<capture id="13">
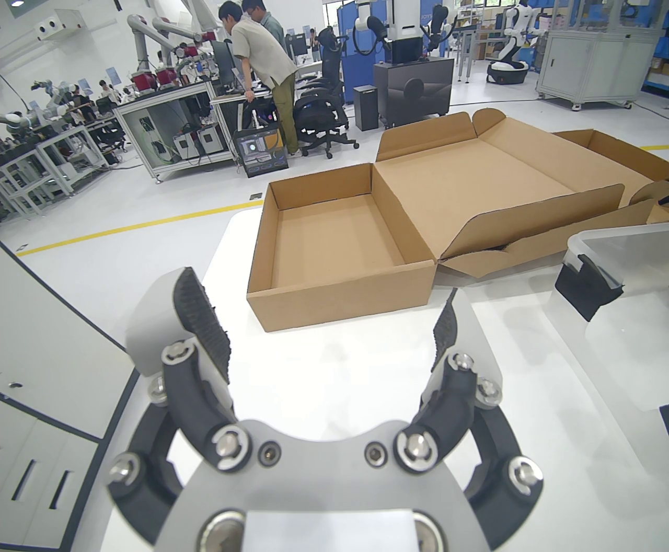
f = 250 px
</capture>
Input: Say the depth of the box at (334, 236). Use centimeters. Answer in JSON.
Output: {"result_cm": 44}
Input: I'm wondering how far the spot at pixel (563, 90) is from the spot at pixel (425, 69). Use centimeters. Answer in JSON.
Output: {"result_cm": 216}
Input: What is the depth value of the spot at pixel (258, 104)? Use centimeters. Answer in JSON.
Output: {"result_cm": 261}
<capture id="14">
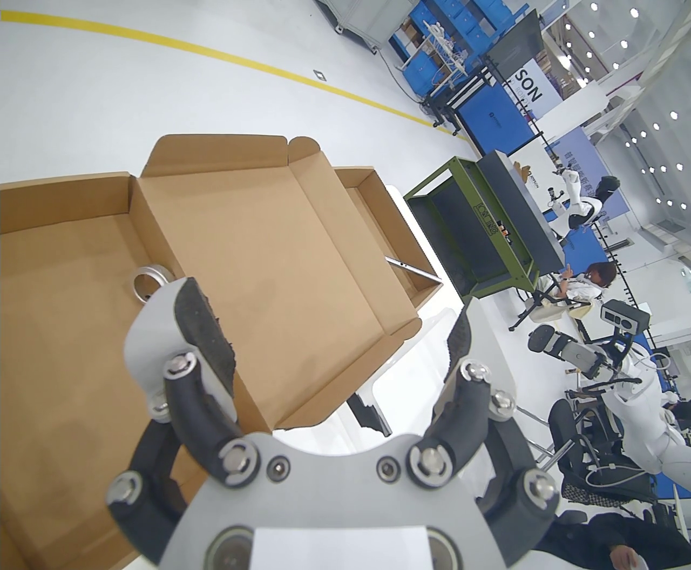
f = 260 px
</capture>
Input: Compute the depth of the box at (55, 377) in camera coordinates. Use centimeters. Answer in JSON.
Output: {"result_cm": 22}
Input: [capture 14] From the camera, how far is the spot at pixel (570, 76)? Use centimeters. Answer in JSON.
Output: {"result_cm": 403}
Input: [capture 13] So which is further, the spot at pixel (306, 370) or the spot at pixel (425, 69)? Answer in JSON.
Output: {"result": "spot at pixel (425, 69)"}
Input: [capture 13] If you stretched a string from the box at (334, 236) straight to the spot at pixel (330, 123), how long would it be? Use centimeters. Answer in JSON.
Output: {"result_cm": 282}
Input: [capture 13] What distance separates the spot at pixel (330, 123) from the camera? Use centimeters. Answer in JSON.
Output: {"result_cm": 272}
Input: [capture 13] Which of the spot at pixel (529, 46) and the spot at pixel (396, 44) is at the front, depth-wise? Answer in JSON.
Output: {"result": "spot at pixel (396, 44)"}
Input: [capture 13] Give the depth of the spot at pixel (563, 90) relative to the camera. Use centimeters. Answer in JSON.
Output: {"result_cm": 303}
